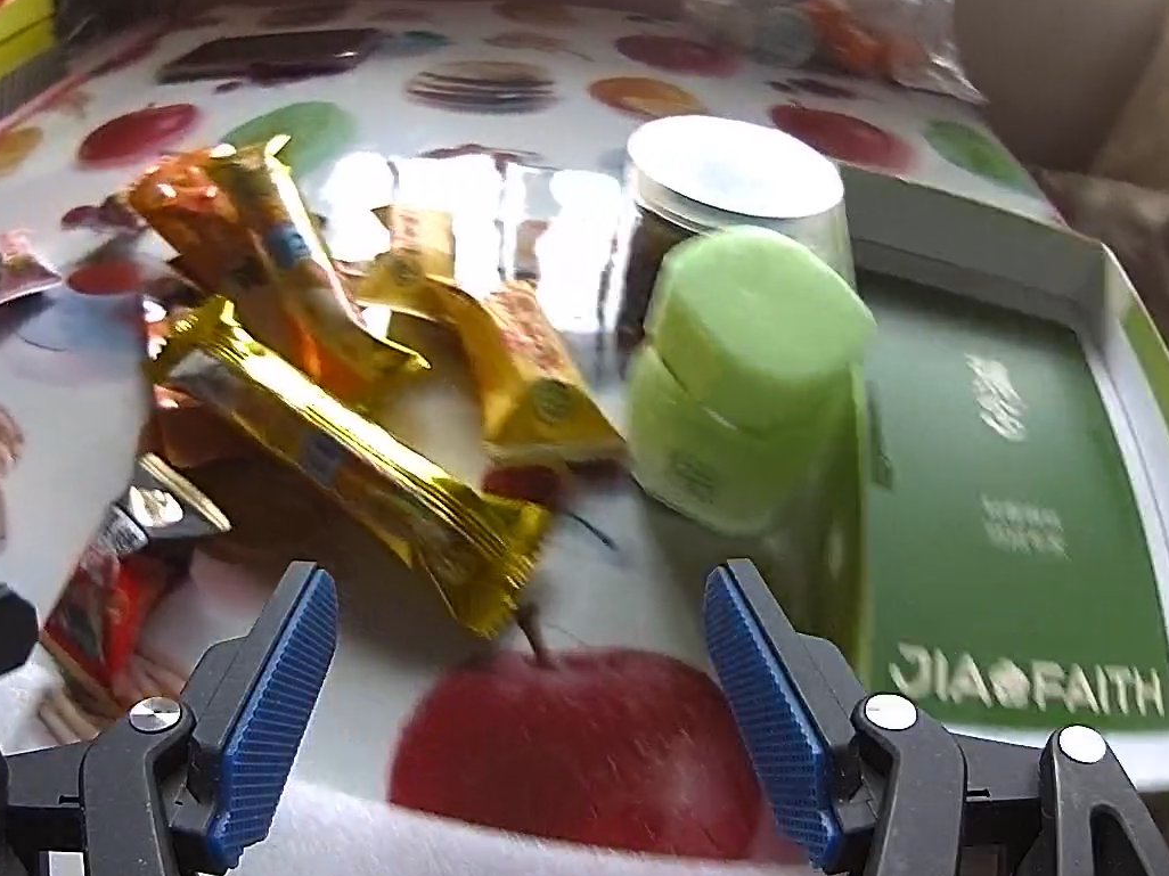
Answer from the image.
**Question:** Could you tell me how long the green jar at (754, 327) is in the real world? Use cm.
**Answer:** 7.6 cm.

**Question:** In terms of depth, which comes first from the camera: the white lid at (697, 168) or the phone at (274, 54)?
**Answer:** The white lid.

**Question:** What's the as-the-crow-flies distance from the green jar at (754, 327) to the white lid at (697, 168)? Use cm.
**Answer:** 8.1 cm.

